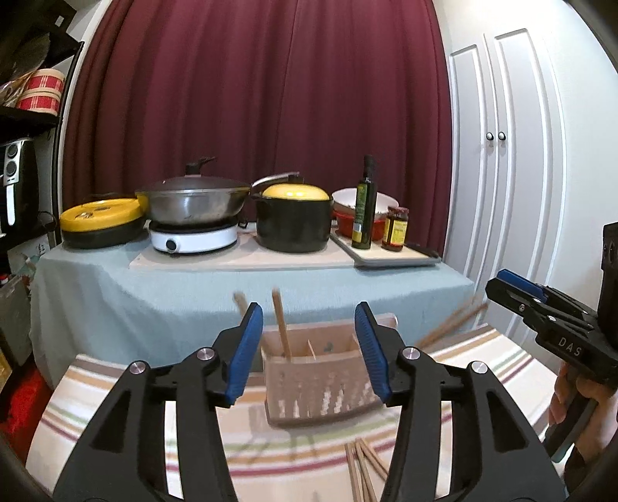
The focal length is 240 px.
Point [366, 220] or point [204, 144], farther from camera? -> point [204, 144]
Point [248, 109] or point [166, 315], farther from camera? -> point [248, 109]
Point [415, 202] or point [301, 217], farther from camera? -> point [415, 202]
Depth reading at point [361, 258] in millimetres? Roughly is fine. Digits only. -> 607
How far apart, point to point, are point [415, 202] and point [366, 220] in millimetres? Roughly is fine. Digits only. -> 473
